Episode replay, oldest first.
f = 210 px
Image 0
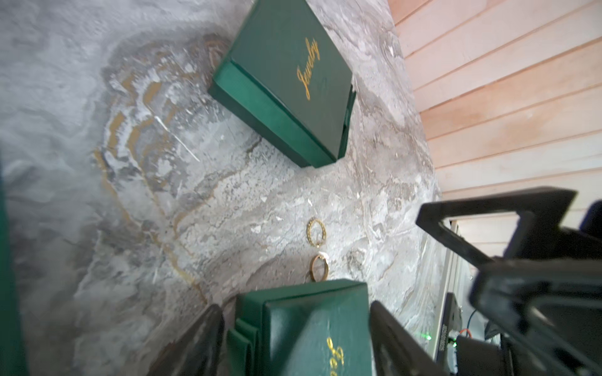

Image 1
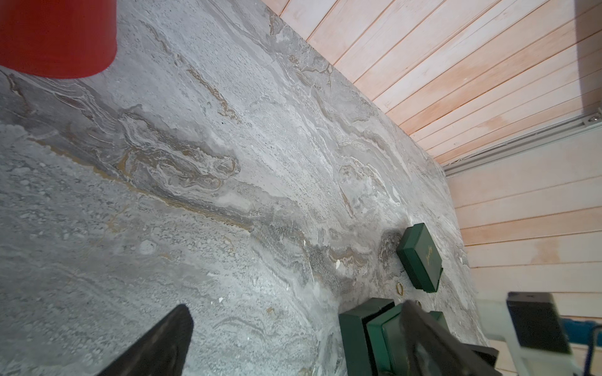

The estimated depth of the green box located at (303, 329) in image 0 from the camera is 9.5 centimeters.
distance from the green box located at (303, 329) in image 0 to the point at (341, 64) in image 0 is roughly 16.5 centimeters
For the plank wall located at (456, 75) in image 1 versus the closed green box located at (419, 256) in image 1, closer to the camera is the closed green box.
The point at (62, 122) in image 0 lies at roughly 7.9 centimeters from the camera.
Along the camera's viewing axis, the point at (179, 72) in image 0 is 11.2 centimeters out.
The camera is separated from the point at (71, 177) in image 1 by 14.2 centimeters.
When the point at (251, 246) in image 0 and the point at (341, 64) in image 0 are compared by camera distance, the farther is the point at (341, 64) in image 0.
